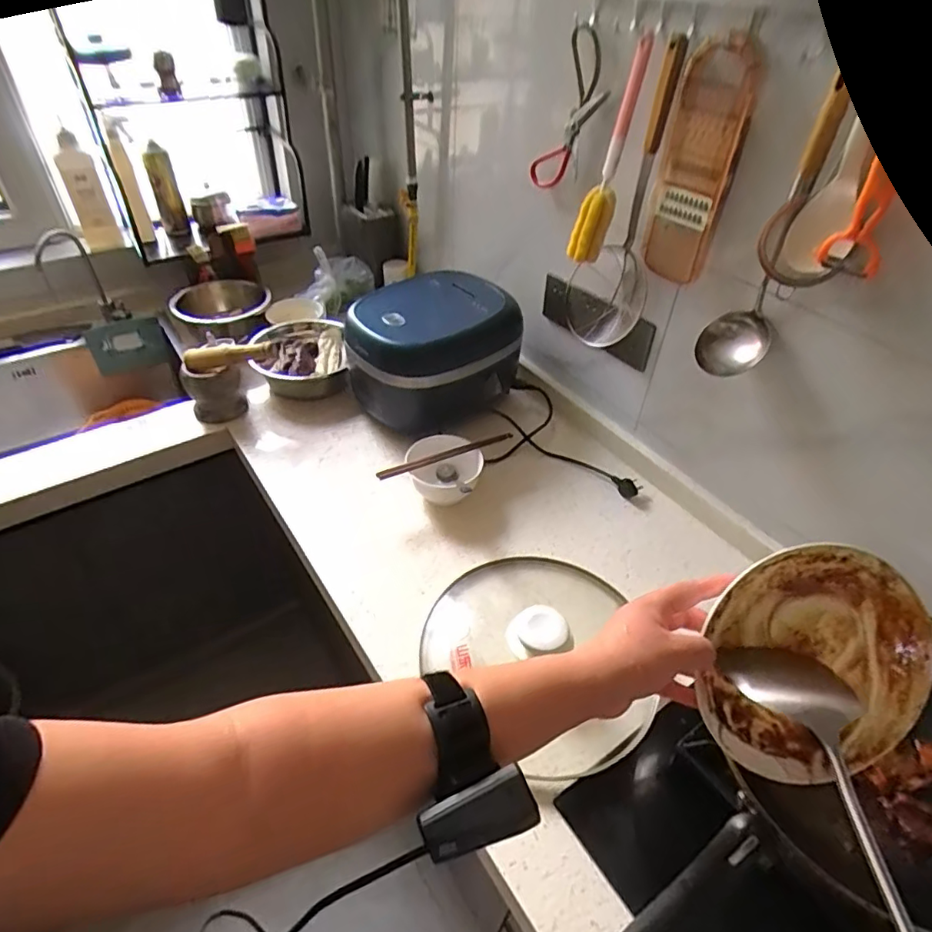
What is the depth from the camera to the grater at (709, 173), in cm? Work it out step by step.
Edges: (738, 30), (664, 279)
Real span parallel to the image plane ≈ 33.3 cm
Span in pixels = √((738 - 664)² + (279 - 30)²) = 260 px
Focal length ≈ 560 px
Depth = focal length · real span / span in pixels = 560 · 33.3 / 260 = 71.7 cm
